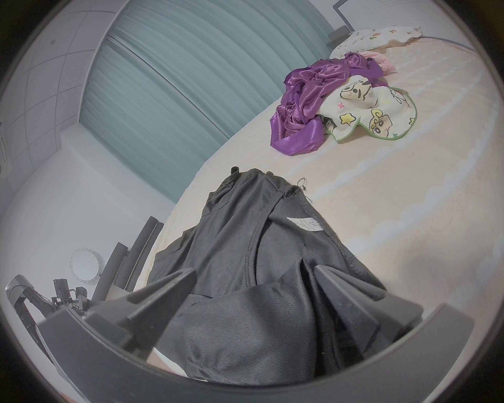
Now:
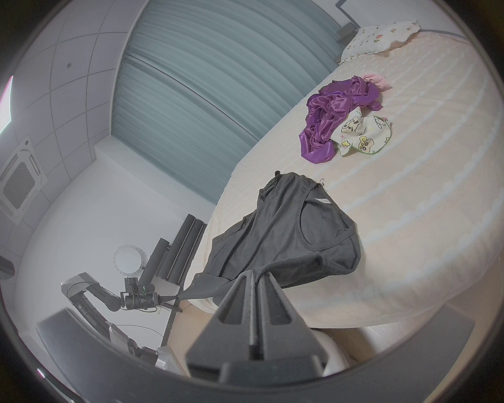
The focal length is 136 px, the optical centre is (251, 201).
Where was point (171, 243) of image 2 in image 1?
[129, 248]
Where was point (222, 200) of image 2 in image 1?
[179, 204]
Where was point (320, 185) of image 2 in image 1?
[299, 190]
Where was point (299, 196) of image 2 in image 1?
[259, 208]
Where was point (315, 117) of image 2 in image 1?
[295, 95]
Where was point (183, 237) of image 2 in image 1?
[143, 242]
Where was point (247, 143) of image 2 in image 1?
[218, 141]
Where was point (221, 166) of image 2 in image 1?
[189, 166]
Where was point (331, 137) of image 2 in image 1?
[320, 110]
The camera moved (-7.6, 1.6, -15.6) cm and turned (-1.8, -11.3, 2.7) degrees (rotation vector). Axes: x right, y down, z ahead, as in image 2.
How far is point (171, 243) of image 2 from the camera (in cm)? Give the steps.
In image 1: (129, 248)
Lens distortion: too large to triangulate
Depth by eye ~ 207.4 cm
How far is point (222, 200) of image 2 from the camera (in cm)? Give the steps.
In image 1: (179, 204)
Lens distortion: too large to triangulate
Depth by eye ~ 113.4 cm
